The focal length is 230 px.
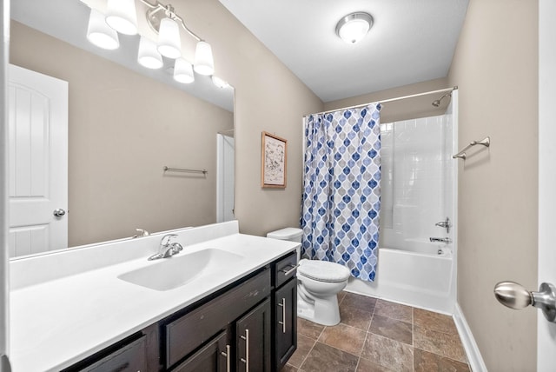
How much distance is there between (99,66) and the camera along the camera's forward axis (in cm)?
100

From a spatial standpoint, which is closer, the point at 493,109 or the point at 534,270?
the point at 534,270

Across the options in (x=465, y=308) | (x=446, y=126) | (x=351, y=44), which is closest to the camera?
(x=465, y=308)

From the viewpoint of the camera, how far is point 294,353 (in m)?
1.53

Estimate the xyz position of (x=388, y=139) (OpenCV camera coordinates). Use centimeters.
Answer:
(138, -58, 285)

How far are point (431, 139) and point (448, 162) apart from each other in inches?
13.9

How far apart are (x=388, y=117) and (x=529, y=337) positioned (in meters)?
2.59

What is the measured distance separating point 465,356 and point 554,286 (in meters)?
1.63

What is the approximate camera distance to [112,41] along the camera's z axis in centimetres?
104

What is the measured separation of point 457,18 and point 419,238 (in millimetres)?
2108

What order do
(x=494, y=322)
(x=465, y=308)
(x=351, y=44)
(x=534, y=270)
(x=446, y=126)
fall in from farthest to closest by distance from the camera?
(x=446, y=126) → (x=351, y=44) → (x=465, y=308) → (x=494, y=322) → (x=534, y=270)

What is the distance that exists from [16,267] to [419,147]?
3.22 meters

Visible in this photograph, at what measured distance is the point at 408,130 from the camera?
2723mm

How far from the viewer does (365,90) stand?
9.71ft

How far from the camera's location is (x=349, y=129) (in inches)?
95.5

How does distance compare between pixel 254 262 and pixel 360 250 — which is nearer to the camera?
pixel 254 262

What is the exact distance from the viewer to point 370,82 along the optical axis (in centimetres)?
272

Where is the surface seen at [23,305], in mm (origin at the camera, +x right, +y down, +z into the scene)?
(-745, 349, 670)

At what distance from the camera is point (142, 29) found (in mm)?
1179

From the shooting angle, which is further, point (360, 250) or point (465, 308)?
point (360, 250)

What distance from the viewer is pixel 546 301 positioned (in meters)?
0.41

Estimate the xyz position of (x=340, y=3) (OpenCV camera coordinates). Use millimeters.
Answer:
(435, -1280, 1604)

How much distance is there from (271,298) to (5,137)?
3.71 feet
